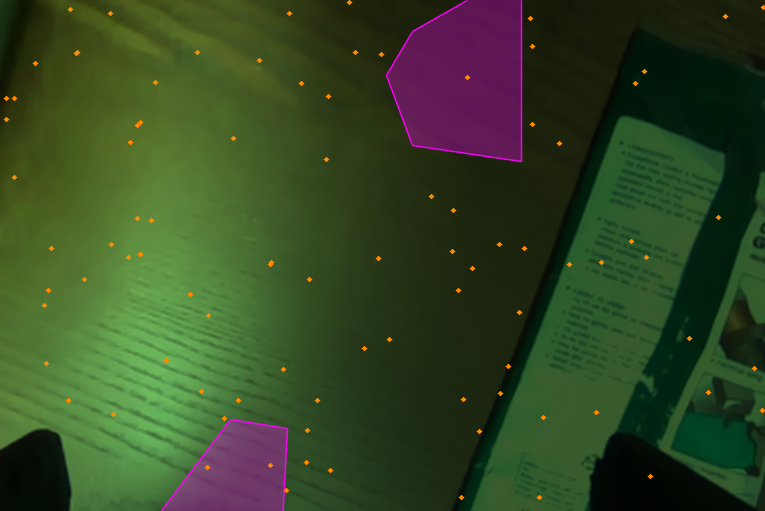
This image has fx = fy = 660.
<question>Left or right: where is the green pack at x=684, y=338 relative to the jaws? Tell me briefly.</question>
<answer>Right!</answer>
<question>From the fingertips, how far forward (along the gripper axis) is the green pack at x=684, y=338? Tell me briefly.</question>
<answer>17.2 centimeters from the fingertips.</answer>
